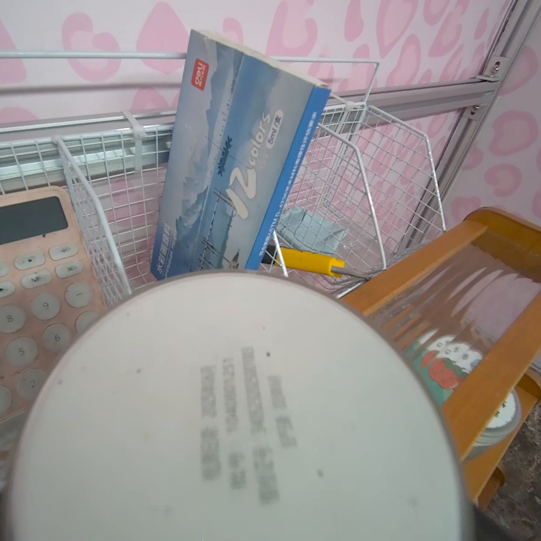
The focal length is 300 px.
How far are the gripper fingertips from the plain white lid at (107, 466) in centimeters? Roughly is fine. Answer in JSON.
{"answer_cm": 5}
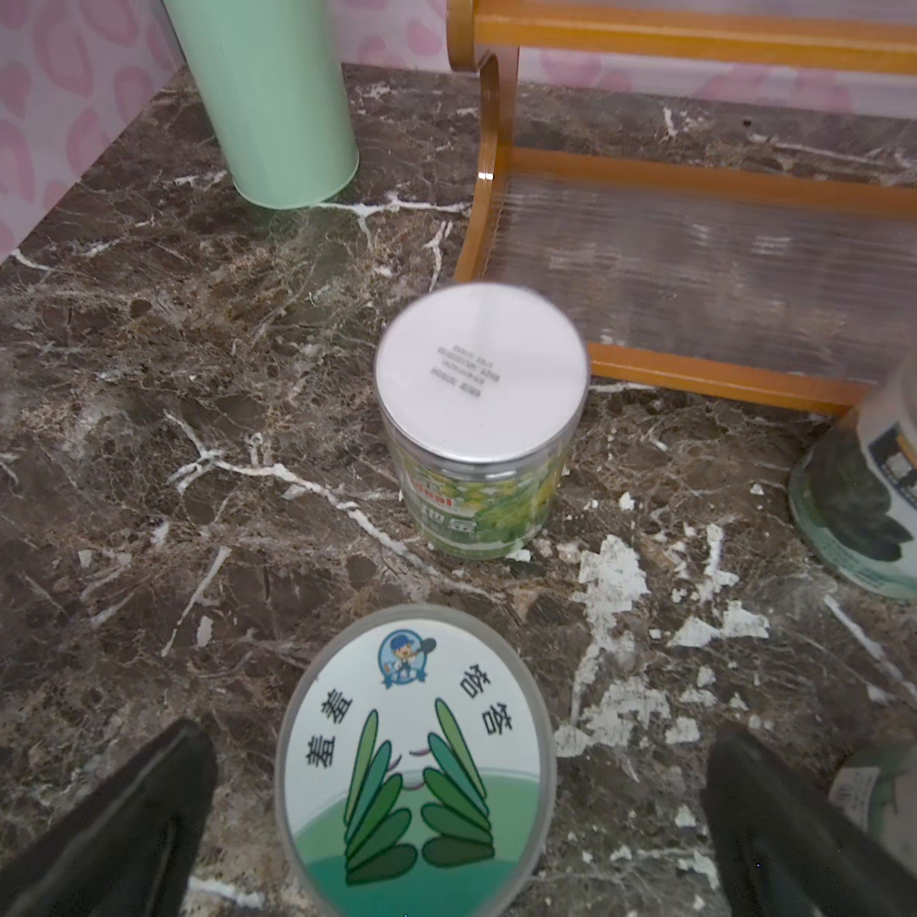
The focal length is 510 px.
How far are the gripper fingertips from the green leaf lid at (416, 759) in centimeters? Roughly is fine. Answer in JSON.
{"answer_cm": 6}
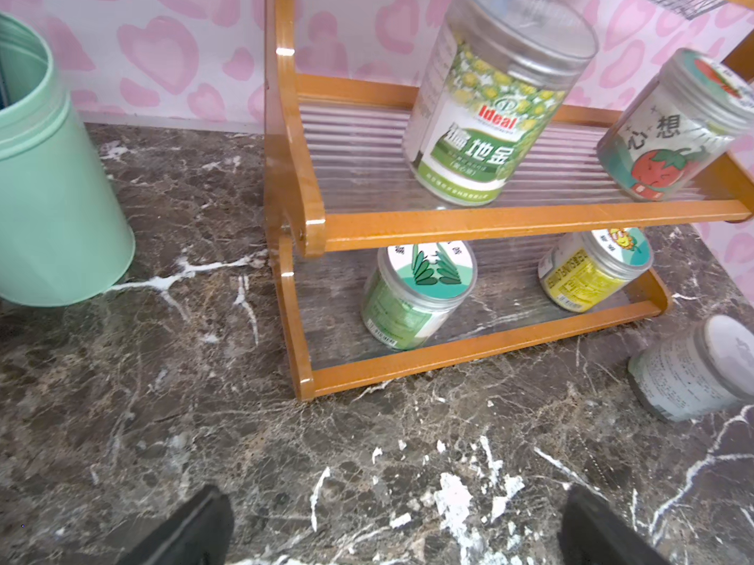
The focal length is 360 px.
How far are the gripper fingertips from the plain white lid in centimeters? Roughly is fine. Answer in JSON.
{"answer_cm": 44}
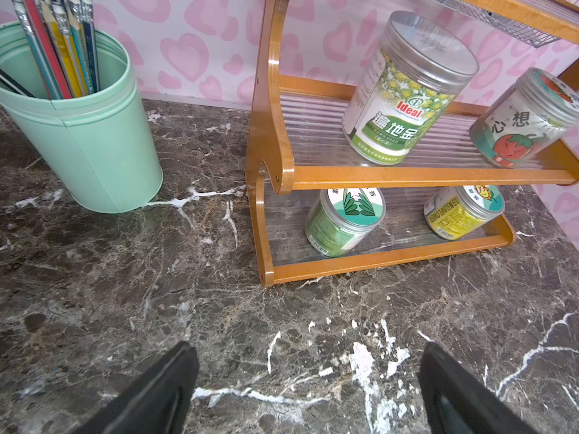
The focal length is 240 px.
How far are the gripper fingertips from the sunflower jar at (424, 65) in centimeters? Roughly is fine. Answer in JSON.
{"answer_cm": 20}
